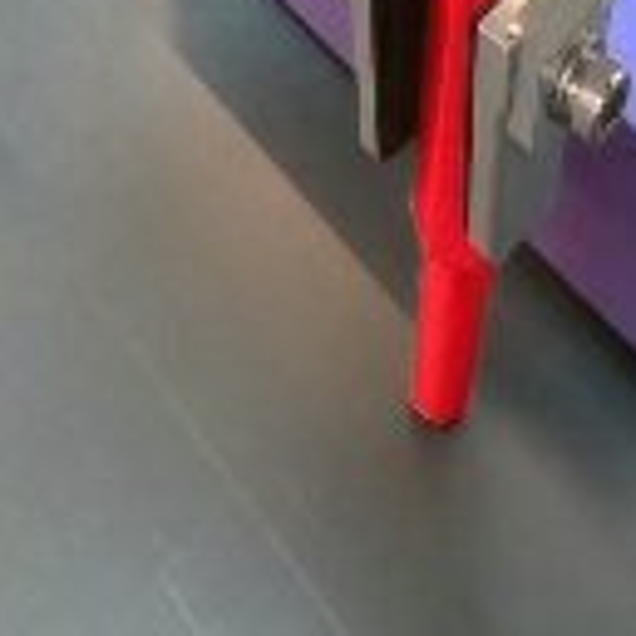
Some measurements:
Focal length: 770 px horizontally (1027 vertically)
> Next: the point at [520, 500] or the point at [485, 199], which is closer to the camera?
Closer: the point at [485, 199]
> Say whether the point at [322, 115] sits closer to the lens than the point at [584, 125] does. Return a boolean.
false
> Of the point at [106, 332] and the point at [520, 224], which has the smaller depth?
The point at [520, 224], I think.
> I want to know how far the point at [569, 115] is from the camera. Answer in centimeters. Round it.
Approximately 12 cm.
